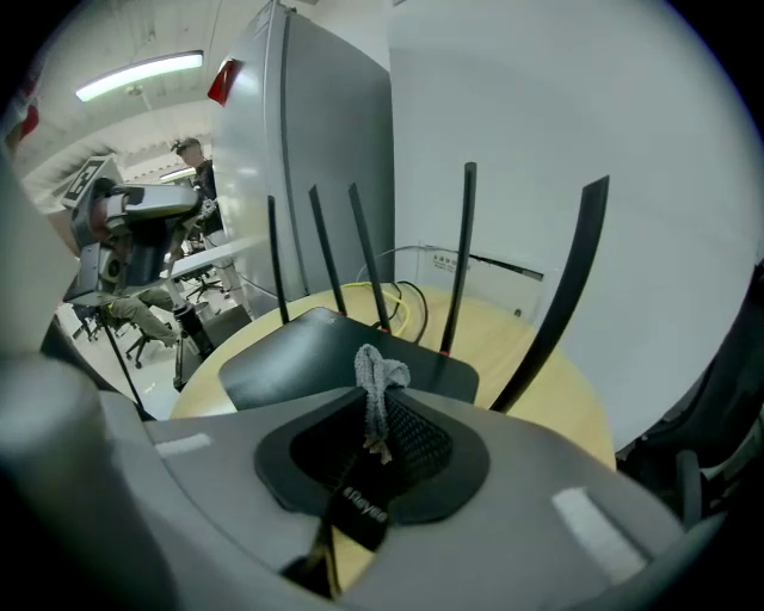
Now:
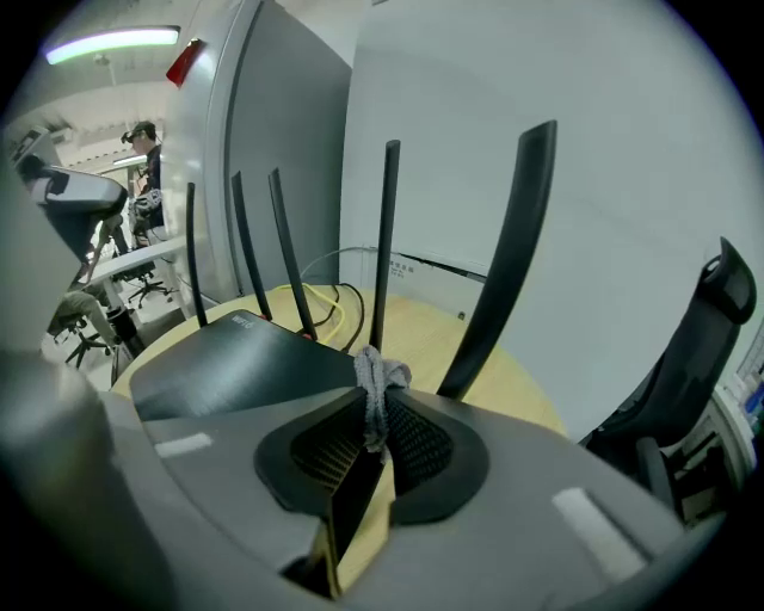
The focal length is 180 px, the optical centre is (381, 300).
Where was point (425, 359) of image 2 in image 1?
[484, 355]
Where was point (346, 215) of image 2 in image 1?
[401, 215]
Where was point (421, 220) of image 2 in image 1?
[477, 218]
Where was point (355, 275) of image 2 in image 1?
[411, 272]
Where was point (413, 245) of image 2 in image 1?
hidden
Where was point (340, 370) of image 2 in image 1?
[419, 359]
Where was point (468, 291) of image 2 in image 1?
[524, 288]
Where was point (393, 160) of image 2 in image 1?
[472, 180]
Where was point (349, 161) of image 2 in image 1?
[401, 163]
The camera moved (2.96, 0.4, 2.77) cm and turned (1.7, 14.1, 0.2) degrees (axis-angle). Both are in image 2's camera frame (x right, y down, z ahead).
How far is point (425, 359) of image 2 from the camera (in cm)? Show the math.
Same point in image 1: (484, 355)
Lens distortion: too large to triangulate
Estimated depth ≈ 22.1 cm
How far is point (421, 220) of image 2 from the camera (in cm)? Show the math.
Same point in image 1: (477, 218)
Lens distortion: too large to triangulate
Estimated depth ≈ 34.3 cm
